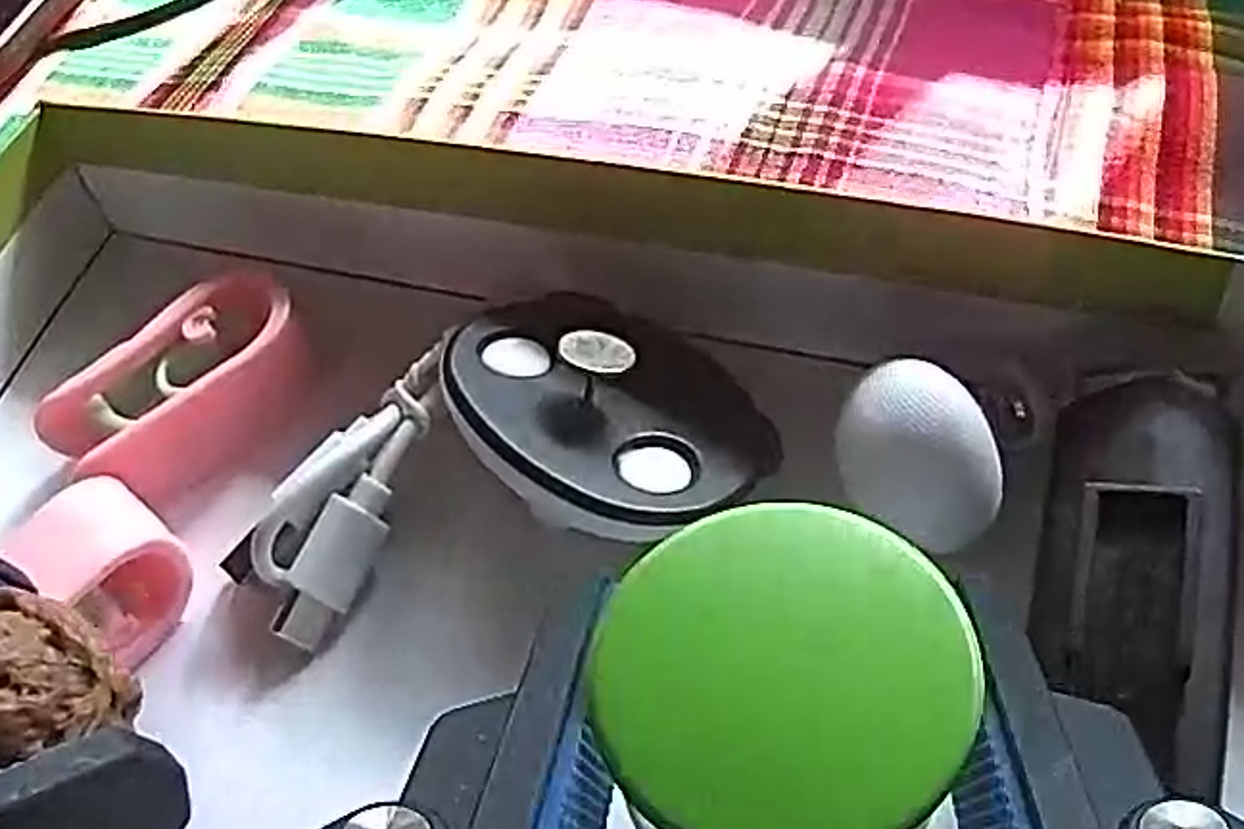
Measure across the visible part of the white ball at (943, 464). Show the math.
Real size ≈ 2.3 cm
Endpoints: (844, 407), (1000, 497)
Apparent size = √((1000 − 844)² + (497 − 407)²) = 180 px
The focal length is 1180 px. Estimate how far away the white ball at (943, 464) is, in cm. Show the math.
Depth = focal length × real size ÷ apparent size = 1180 × 2.3 ÷ 180 = 15.1 cm
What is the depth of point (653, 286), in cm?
17.6
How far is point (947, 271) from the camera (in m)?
0.157
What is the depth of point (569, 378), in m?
0.158
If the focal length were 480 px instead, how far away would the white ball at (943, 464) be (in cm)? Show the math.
Depth = focal length × real size ÷ apparent size = 480 × 2.3 ÷ 180 = 6.1 cm
